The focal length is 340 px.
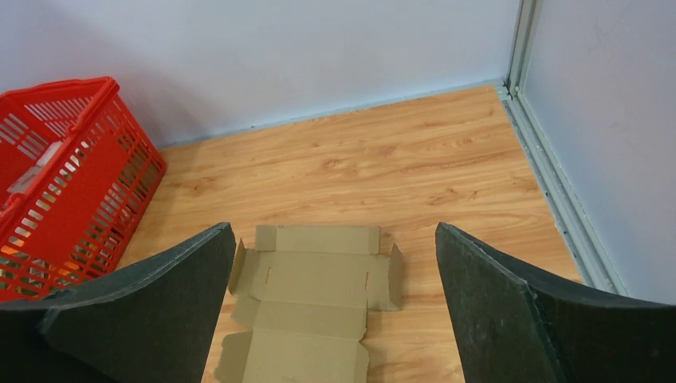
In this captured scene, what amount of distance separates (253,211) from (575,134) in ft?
1.937

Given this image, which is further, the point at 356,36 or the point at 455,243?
the point at 356,36

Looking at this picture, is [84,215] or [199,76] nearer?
[84,215]

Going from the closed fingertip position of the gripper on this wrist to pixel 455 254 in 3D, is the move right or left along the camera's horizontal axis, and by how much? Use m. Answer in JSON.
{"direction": "right", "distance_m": 0.049}

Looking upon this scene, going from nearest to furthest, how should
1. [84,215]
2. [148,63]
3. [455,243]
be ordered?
1. [455,243]
2. [84,215]
3. [148,63]

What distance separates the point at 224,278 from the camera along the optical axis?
137 millimetres

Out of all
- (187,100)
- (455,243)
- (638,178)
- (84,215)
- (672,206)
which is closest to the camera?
(455,243)

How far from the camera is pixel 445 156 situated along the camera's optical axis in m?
0.657

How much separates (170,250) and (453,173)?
0.592 meters

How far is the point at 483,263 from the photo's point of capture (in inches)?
3.90

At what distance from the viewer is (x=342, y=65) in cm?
73.4

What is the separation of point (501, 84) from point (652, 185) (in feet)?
1.365

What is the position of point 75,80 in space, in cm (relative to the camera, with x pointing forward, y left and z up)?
(69.3, 53.1, 22.2)

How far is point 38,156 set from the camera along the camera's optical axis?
79.4cm

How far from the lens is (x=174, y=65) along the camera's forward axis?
0.735m

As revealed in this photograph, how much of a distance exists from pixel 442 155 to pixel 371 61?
0.835 feet

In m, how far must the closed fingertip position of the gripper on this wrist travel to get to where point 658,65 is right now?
0.449

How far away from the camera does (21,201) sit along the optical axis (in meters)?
0.501

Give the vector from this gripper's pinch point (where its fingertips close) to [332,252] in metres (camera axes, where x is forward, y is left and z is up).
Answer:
(0.445, -0.003, -0.091)

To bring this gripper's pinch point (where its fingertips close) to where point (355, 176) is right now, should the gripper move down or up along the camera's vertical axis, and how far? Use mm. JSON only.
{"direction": "up", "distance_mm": 43}

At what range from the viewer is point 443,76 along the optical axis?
75.7 cm

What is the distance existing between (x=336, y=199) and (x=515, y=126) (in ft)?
1.269

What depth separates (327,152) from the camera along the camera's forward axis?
2.428 ft

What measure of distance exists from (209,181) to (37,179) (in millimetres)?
305

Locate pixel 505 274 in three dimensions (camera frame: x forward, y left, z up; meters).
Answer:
(0.087, -0.044, -0.022)

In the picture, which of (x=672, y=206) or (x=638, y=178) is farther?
(x=638, y=178)

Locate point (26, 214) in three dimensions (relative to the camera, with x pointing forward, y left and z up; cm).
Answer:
(50.7, 46.1, -3.7)
